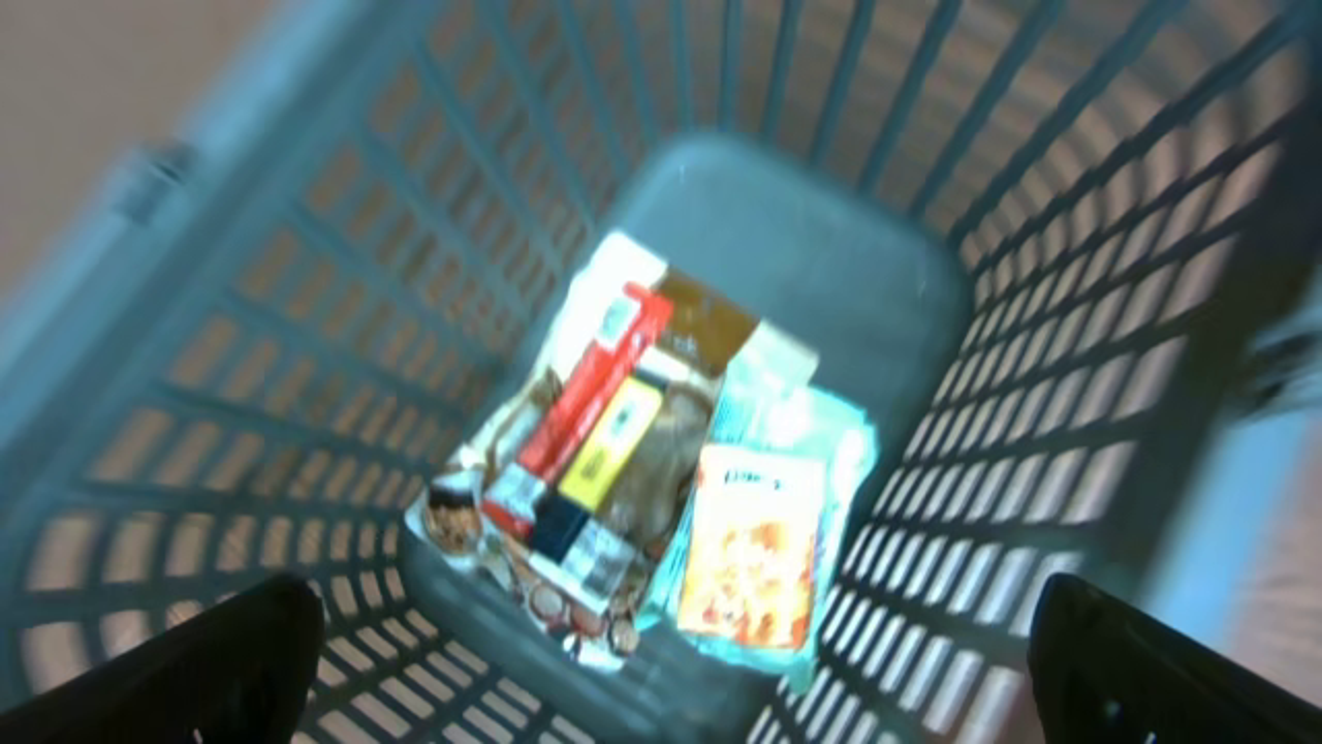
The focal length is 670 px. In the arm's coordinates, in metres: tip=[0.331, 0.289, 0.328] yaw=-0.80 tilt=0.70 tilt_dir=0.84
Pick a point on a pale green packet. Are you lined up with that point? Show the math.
Pale green packet: pixel (800, 422)
Spot straight below the gripper: (683, 567)
Gap right in the picture ≈ 0.051 m
Gap up in the picture ≈ 0.062 m
Picture right, in the arm's axes = (cos(yaw), sin(yaw)) = (cos(-0.80), sin(-0.80)) = (0.697, -0.717)
Picture up, in the arm's axes = (-sin(yaw), cos(yaw)) = (0.717, 0.697)
Move = gap right × picture right + gap up × picture up = 0.051 × (0.697, -0.717) + 0.062 × (0.717, 0.697) = (0.080, 0.007) m
Goal = tip + move = (0.331, 0.289) + (0.080, 0.007) = (0.411, 0.296) m
Distance to move = √(0.080² + 0.007²) = 0.080 m
Lined up (within 0.02 m)? 0.080 ≥ 0.02, so no
